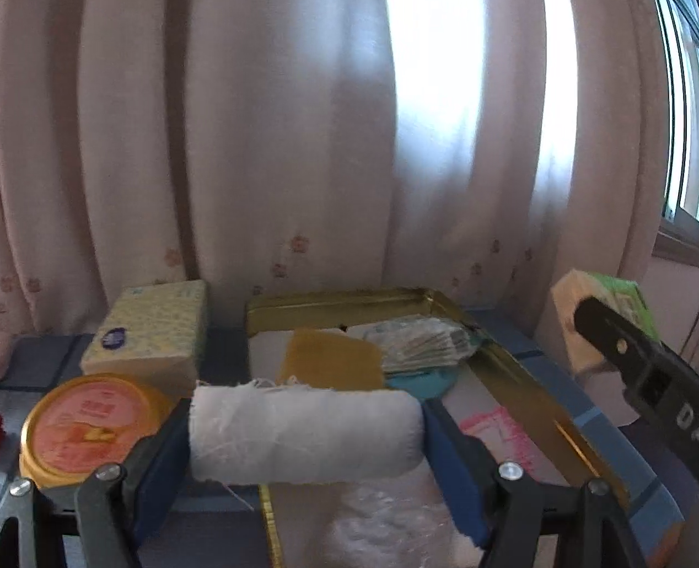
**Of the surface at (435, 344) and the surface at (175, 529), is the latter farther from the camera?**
No

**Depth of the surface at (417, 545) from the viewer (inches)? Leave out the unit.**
5.2

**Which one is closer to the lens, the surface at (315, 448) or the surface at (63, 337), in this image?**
surface at (315, 448)

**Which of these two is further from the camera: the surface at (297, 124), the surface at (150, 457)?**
surface at (297, 124)

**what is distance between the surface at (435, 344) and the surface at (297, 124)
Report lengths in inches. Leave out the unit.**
8.8

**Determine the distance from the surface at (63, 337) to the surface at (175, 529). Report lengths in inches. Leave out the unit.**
10.8

